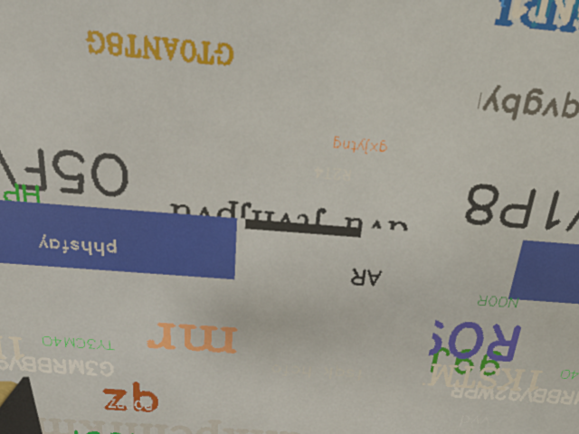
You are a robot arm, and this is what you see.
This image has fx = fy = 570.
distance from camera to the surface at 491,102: 0.11 m
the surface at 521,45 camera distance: 0.10 m
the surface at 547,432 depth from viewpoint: 0.14 m
